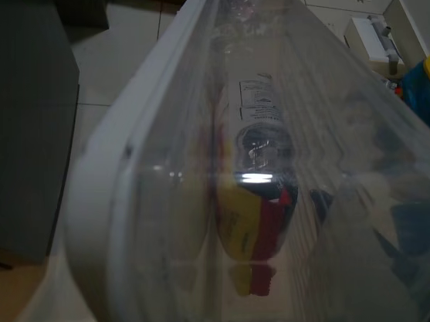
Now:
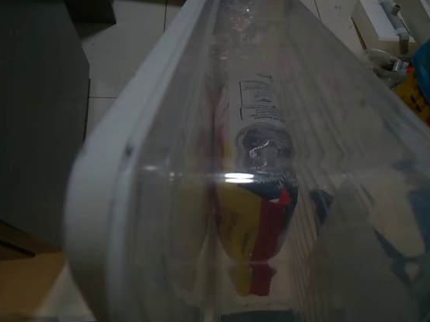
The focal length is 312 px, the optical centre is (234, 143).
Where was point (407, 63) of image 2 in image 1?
[395, 85]
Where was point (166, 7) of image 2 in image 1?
[160, 15]
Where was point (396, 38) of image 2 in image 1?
[386, 60]
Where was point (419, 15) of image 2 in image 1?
[409, 38]
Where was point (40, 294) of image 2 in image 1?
[15, 309]
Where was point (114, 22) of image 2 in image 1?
[107, 27]
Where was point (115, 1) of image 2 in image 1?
[108, 5]
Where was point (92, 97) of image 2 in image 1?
[80, 103]
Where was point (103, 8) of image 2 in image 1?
[96, 12]
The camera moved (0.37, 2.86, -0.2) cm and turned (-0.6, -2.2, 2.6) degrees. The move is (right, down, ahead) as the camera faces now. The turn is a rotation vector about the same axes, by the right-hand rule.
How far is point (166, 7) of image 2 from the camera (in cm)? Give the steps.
Same point in image 1: (160, 15)
Lens distortion: small
Corrected for the turn = (160, 15) rotated by (0.6, 2.2, -2.6) degrees = (166, 16)
Disparity in y = 16 − 7 = 9 px, too small to triangulate
Depth by eye ≈ 102.9 cm
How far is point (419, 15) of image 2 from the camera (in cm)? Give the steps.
Same point in image 1: (409, 38)
Lens distortion: small
Corrected for the turn = (409, 38) rotated by (0.6, 2.2, -2.6) degrees = (421, 24)
Disparity in y = 24 − 15 = 9 px, too small to triangulate
Depth by eye ≈ 108.2 cm
